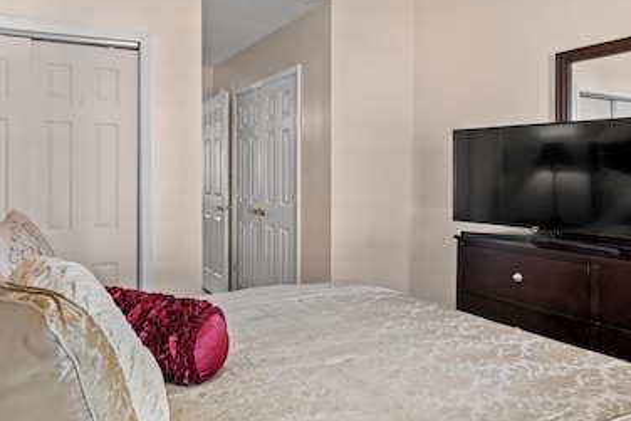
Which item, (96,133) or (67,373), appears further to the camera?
(96,133)

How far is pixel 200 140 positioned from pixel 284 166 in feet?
3.82

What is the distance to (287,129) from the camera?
4.25 m

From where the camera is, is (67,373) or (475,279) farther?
(475,279)

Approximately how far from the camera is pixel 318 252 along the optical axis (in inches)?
152

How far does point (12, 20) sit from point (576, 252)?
2.92m

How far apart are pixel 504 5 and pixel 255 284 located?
9.66 ft

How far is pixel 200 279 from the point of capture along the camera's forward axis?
3.34 metres

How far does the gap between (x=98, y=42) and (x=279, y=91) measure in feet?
5.53

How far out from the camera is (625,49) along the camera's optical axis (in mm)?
2763

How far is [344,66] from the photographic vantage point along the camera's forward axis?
12.1 ft

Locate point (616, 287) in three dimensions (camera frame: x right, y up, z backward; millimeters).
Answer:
(1166, -295, -2328)

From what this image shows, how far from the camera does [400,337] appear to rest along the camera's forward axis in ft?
5.34

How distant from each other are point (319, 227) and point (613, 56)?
1.95 metres

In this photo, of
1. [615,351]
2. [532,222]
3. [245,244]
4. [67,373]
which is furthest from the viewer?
[245,244]

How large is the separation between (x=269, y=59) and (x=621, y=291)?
310 centimetres

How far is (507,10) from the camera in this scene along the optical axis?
3301mm

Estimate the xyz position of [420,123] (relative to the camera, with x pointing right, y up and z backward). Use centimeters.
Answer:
(71, 61, -390)

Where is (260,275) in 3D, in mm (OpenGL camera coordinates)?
(-480, -555, -4742)

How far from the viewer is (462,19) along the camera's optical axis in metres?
3.56

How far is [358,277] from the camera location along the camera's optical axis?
151 inches

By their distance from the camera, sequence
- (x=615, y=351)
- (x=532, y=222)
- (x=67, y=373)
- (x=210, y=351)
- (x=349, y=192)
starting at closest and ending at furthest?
(x=67, y=373), (x=210, y=351), (x=615, y=351), (x=532, y=222), (x=349, y=192)

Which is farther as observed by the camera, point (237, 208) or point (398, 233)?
point (237, 208)
